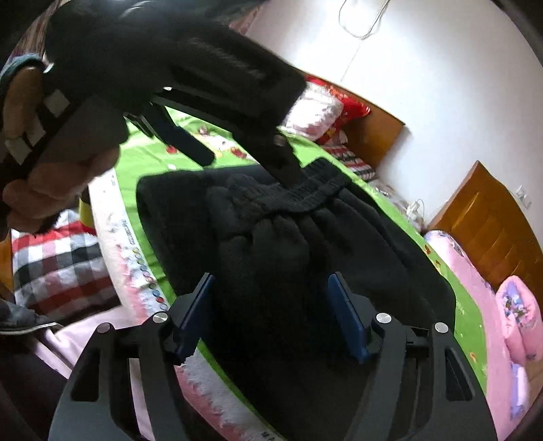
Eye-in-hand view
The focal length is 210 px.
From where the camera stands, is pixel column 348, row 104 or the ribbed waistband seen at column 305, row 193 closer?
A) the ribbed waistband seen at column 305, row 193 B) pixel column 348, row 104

A) the ribbed waistband seen at column 305, row 193

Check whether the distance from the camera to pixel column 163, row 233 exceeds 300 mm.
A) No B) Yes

A) No

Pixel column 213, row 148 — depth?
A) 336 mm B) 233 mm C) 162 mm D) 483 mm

A) 336 mm

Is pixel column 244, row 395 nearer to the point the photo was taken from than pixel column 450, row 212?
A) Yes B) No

A) Yes

